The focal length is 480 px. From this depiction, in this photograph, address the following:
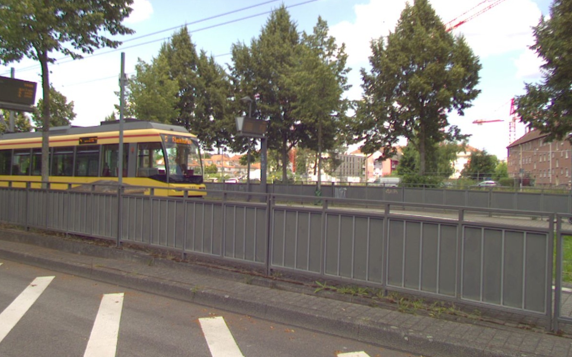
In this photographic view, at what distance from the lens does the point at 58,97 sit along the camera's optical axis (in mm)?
29273

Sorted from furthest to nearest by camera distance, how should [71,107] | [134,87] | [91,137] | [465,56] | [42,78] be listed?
[71,107]
[465,56]
[134,87]
[91,137]
[42,78]

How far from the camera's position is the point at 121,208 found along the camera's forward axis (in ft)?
23.5

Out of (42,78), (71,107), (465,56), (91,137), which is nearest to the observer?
(42,78)

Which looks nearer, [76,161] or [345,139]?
[76,161]

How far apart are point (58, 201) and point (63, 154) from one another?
41.9 feet

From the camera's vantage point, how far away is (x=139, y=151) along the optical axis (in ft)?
55.7

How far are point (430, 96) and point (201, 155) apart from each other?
1517 cm

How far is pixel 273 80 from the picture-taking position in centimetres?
3061

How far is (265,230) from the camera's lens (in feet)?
18.7

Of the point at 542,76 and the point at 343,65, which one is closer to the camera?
the point at 343,65

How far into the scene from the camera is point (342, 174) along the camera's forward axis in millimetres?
43640

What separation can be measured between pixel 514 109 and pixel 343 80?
12.2 m

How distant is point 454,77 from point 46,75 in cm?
2170

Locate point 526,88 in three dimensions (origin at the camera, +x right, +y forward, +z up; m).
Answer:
(12.62, 26.51, 4.65)

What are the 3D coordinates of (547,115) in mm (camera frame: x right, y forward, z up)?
(13031, 25410, 3118)

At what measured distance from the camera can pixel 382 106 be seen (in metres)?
30.5

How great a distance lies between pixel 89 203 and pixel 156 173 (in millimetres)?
9295

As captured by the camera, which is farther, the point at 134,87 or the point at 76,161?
the point at 134,87

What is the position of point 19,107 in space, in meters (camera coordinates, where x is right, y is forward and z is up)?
(-6.90, 11.84, 1.77)

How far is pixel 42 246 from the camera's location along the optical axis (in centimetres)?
809

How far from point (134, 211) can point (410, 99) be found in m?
23.0

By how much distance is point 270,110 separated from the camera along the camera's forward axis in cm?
3100
